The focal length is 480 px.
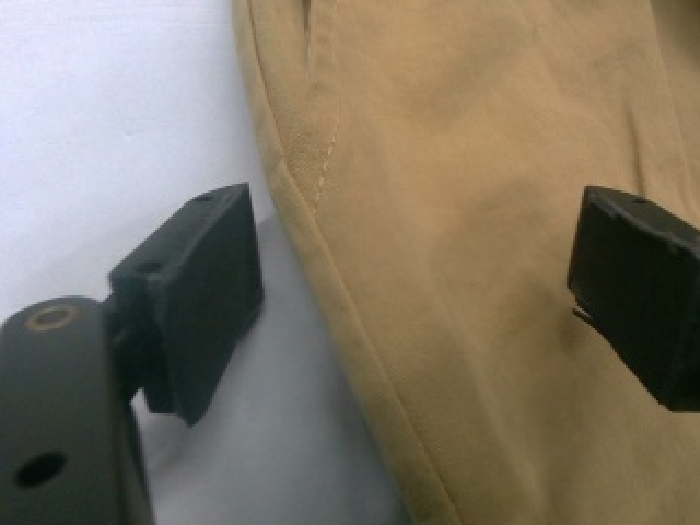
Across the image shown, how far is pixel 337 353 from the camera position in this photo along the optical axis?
0.303 feet

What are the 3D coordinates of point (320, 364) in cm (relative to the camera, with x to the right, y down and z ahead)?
(-0.6, 2.1, 9.6)

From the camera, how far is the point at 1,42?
0.378 ft

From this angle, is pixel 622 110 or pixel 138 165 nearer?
pixel 138 165

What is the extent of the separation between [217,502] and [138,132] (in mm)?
80

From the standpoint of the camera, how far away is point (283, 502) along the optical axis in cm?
8.9

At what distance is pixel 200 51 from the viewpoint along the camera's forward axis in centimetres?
12.1

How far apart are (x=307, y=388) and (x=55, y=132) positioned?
0.079 m

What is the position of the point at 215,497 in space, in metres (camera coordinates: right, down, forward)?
(-0.024, 0.043, 0.088)

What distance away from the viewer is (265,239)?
10.0 centimetres

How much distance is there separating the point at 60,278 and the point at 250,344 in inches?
1.57

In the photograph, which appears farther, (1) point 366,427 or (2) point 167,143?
(2) point 167,143

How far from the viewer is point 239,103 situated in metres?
0.110

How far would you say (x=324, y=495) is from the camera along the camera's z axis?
0.090 metres

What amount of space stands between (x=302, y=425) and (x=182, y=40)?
0.319ft

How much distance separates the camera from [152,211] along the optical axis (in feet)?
0.345
